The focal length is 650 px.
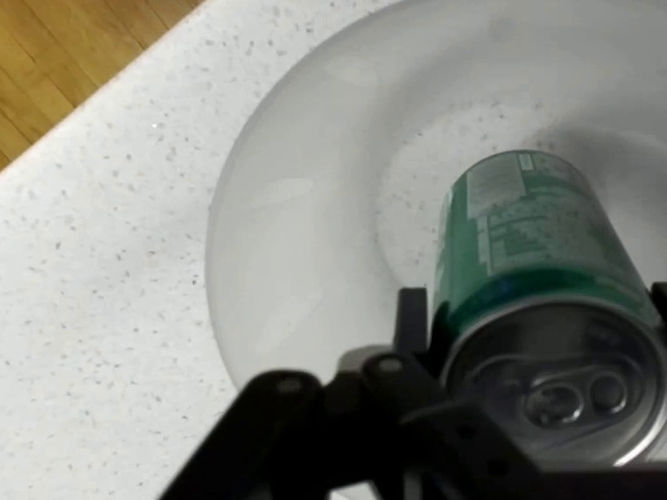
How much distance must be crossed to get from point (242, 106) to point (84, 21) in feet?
3.242

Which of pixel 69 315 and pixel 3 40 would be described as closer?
pixel 69 315

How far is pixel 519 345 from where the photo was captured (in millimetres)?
136

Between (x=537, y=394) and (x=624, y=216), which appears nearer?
(x=537, y=394)

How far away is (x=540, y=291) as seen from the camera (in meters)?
0.134

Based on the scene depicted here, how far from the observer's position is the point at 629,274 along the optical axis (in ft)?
0.468

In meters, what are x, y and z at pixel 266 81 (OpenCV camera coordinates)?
(-0.027, -0.071, 0.280)

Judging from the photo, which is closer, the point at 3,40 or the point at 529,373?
the point at 529,373

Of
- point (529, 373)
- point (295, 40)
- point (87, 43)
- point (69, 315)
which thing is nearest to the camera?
point (529, 373)

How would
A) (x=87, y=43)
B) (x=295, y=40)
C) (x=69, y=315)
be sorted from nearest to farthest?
(x=295, y=40) → (x=69, y=315) → (x=87, y=43)

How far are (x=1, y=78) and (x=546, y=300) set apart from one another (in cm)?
127.2

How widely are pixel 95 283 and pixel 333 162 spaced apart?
13.6 centimetres

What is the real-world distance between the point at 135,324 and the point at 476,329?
9.30 inches

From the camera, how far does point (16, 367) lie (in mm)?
356

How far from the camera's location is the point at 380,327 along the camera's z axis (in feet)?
0.994

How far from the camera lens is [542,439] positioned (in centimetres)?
14.1

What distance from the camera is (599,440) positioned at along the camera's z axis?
138mm

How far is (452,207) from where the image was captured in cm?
19.8

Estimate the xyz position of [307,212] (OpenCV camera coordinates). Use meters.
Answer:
(-0.011, -0.016, 0.280)

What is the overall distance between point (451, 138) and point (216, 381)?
17.2 centimetres

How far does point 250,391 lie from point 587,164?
20.4 centimetres

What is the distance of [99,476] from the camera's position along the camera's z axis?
376mm

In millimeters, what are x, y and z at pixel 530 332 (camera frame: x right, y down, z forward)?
(42, 18, 135)
